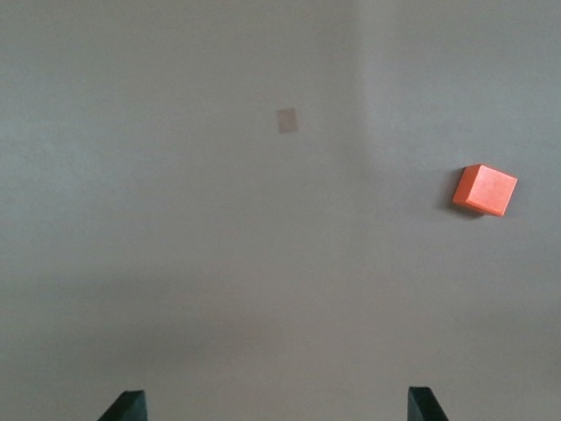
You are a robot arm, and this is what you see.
**Question:** Is pixel column 112, row 366 at less than 100cm from the camera? Return a boolean.
**Answer:** True

**Question:** Please tell me the depth of pixel column 558, row 97 as seen from the camera. A rough figure will do.
**Answer:** 54cm.

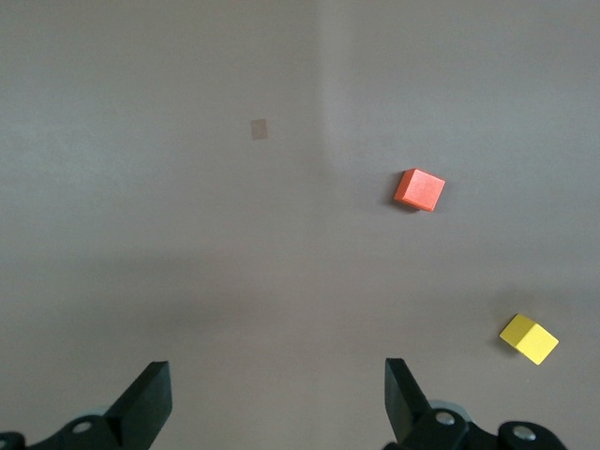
**Question:** Is pixel column 514, row 30 at less than 83cm from the camera? Return a boolean.
**Answer:** True

**Question:** Please tell me the depth of pixel column 84, row 93 as seen from the camera. A rough figure will do.
**Answer:** 54cm.

